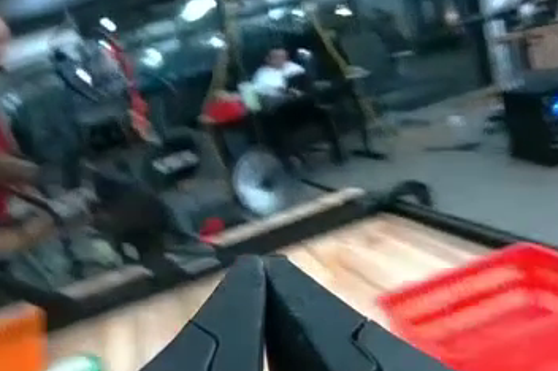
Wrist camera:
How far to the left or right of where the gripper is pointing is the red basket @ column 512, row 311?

right: 24.4 centimetres

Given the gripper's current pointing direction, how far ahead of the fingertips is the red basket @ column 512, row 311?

29.2 centimetres

